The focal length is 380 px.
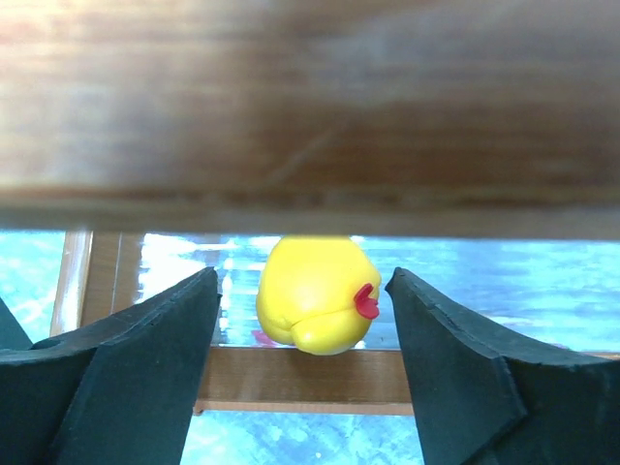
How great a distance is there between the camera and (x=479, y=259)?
306 millimetres

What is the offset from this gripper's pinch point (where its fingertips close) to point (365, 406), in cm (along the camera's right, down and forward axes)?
(3.9, 10.4, 11.5)

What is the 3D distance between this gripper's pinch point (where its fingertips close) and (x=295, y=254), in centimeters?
4.3

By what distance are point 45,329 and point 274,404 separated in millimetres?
196

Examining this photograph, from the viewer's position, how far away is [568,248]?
30.5 centimetres

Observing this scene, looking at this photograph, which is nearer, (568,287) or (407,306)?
(407,306)

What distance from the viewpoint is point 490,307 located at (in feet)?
0.983

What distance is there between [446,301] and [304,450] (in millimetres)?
233

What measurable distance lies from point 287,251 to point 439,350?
48 millimetres

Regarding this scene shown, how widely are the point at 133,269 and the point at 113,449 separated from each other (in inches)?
3.86

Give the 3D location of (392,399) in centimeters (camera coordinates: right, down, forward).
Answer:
(5.3, 11.8, 26.4)

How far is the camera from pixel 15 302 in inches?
11.99

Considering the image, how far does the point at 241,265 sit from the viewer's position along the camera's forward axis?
293 millimetres

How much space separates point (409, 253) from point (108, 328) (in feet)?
0.826

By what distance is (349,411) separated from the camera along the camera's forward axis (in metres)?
0.265

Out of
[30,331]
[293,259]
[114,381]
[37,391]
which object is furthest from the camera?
[30,331]

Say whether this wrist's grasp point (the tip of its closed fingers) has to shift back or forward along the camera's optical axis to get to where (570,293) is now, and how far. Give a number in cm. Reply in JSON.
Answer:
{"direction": "forward", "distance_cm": 15.2}

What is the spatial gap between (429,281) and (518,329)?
0.079 metres

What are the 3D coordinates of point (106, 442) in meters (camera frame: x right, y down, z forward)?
(-0.042, 0.042, 0.075)

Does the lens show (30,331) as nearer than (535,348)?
No

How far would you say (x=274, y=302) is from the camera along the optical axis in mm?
108

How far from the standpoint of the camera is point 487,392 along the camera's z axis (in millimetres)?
66

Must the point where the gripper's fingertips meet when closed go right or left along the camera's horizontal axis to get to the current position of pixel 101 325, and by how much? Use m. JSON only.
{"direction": "left", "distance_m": 0.046}

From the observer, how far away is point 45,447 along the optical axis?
61 mm

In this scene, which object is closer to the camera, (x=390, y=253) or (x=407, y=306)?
(x=407, y=306)

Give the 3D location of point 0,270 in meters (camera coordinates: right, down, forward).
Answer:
(-0.261, 0.033, 0.309)

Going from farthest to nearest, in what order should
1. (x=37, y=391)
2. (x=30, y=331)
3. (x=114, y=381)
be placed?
1. (x=30, y=331)
2. (x=114, y=381)
3. (x=37, y=391)
